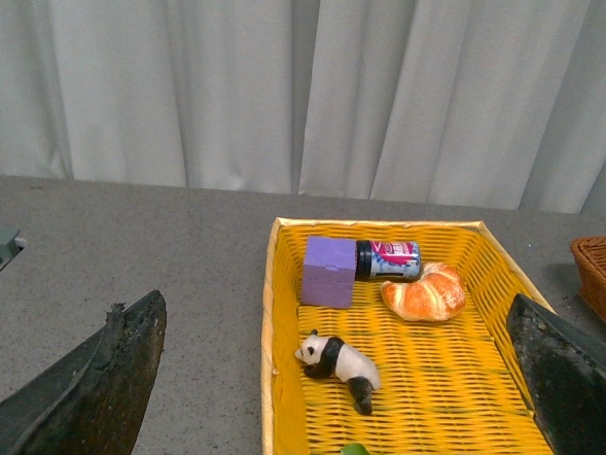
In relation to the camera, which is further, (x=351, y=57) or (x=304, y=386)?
(x=351, y=57)

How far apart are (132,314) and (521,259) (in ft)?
2.074

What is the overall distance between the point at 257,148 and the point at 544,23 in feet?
1.476

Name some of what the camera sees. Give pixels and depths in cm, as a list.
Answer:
- yellow tray (272, 391): 31.9 cm

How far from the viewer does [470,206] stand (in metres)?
0.736

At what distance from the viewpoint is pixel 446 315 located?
448 millimetres

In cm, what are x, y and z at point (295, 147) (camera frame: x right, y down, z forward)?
(-1.2, -13.3, 68.9)

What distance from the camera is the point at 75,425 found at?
2.54 inches

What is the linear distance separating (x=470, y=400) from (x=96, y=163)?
0.665 m

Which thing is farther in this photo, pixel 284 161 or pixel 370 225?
pixel 284 161

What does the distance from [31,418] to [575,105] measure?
0.793 m

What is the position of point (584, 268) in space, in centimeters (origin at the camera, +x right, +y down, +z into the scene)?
(33.5, 4.8, 49.0)

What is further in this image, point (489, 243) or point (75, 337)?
point (489, 243)

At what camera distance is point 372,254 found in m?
0.506

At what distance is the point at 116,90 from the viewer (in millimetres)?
624

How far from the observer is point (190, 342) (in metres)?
0.437

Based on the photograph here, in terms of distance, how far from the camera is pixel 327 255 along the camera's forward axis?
0.464m

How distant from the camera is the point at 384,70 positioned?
0.617 meters
